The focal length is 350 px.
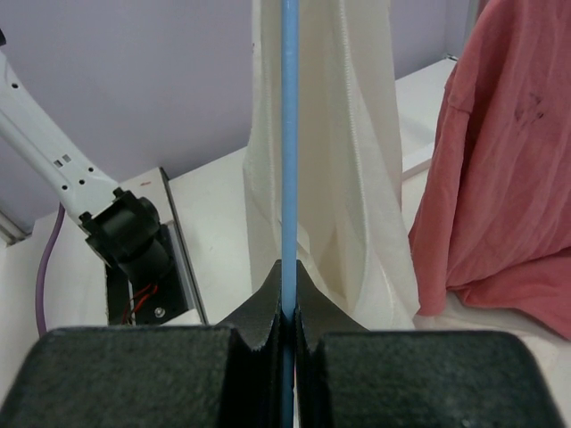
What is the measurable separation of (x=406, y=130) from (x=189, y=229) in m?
0.44

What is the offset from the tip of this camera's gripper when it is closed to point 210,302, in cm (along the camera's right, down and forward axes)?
(-11.1, 9.6, 32.8)

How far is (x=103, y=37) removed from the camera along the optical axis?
0.58 meters

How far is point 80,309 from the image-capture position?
0.52 metres

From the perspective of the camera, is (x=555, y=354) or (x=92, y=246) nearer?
(x=555, y=354)

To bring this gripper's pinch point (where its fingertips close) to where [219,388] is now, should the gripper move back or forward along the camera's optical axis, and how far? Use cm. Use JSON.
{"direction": "back", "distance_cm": 11.7}

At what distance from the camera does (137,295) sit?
0.49 m

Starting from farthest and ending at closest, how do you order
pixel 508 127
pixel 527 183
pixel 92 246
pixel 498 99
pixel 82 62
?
pixel 82 62, pixel 92 246, pixel 527 183, pixel 508 127, pixel 498 99

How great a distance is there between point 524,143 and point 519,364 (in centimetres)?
28.6

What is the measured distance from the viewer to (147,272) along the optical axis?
49.2 centimetres

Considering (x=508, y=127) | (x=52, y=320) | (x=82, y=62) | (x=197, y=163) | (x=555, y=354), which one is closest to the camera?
(x=508, y=127)

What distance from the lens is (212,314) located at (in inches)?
18.22

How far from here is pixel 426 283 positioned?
0.992 ft

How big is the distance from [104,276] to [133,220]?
0.613ft

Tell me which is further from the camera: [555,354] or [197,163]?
[197,163]

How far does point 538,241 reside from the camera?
0.34 metres

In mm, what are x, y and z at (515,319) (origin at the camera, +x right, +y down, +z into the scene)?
(237, 107, 369)

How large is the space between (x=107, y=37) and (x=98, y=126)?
15.9cm

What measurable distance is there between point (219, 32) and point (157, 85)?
15.1cm

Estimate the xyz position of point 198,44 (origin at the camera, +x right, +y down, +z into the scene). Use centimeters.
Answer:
(-17.4, -32.4, 64.4)

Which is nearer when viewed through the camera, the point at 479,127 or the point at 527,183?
the point at 479,127

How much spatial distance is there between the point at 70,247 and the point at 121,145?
217 millimetres

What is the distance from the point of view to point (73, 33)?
562mm

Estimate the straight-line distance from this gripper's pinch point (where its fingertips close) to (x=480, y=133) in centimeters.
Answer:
17.3

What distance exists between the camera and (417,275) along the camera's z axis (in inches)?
11.93

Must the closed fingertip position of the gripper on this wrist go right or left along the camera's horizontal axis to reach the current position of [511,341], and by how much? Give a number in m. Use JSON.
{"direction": "right", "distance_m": 0.023}

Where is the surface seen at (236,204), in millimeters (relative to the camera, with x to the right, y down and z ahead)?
(-98, -26, 618)
